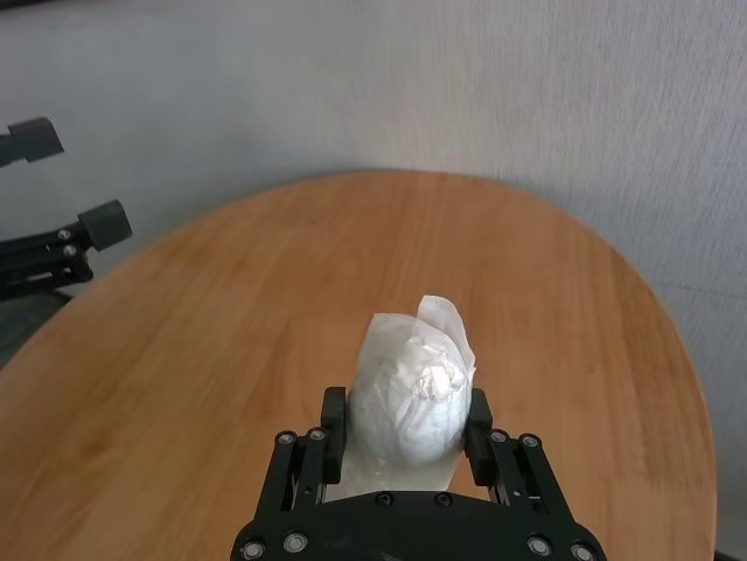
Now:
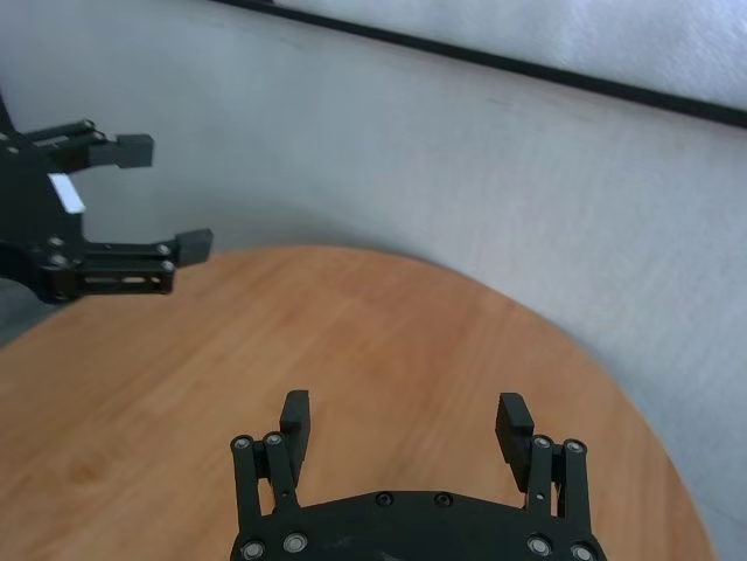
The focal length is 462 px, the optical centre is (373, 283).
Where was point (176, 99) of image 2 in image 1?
[83, 118]
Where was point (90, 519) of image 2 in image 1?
[109, 480]
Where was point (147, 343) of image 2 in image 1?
[119, 331]
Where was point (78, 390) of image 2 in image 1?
[70, 390]
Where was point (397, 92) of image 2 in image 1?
[261, 16]
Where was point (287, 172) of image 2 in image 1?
[207, 142]
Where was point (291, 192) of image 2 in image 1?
[218, 160]
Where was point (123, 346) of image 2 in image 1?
[98, 342]
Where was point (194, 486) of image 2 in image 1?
[190, 424]
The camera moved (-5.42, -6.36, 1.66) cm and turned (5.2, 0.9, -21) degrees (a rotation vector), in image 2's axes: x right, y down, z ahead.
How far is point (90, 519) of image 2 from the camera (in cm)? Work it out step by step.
Match in image 1: (109, 480)
Lens distortion: small
Corrected for the turn = (109, 480) rotated by (-5.2, -0.9, 21) degrees = (27, 417)
Shift in y = 417 - 519 = -102 px
Pixels from centre = 417 - 283 = 134 px
Depth = (focal length * move down - pixels from centre * move ahead) / shift = (462 * (-6.36) - 134 * 1.66) / (-102) = (-2938.32 - 222.44) / (-102) = -3160.76 / (-102) = 31.0 cm
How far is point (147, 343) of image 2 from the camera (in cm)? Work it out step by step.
Match in image 1: (119, 331)
Lens distortion: small
Corrected for the turn = (119, 331) rotated by (-5.2, -0.9, 21) degrees = (101, 276)
Shift in y = 276 - 343 = -67 px
Pixels from centre = 276 - 283 = -7 px
Depth = (focal length * move down - pixels from centre * move ahead) / shift = (462 * (-6.36) - (-7) * 1.66) / (-67) = (-2938.32 - (-11.62)) / (-67) = -2926.7 / (-67) = 43.7 cm
